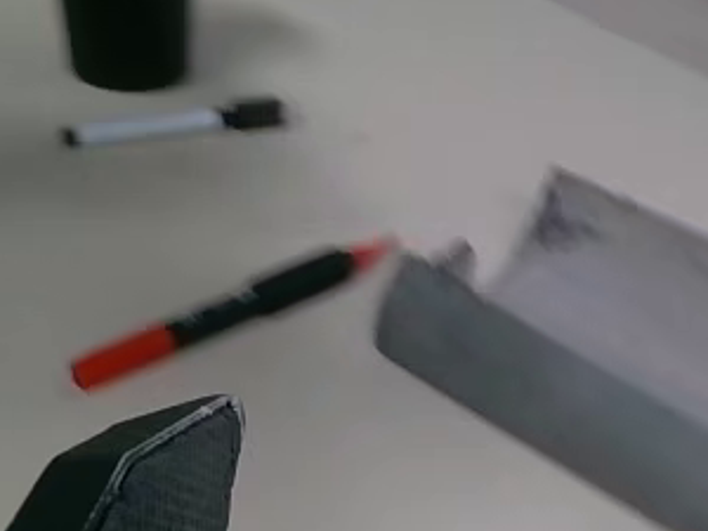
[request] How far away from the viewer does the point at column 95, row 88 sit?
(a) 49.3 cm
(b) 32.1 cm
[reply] a
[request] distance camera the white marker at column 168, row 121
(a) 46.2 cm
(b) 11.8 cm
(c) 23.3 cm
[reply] a
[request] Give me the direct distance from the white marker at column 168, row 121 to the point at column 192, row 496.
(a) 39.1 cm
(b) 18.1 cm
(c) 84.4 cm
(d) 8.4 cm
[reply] a
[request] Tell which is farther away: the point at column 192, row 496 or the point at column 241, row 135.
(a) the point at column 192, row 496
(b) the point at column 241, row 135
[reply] b
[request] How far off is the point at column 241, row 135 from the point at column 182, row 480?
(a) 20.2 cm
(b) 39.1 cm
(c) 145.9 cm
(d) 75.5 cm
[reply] b
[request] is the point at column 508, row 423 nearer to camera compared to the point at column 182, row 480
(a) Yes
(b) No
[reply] b
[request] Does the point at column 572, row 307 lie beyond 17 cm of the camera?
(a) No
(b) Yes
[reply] b
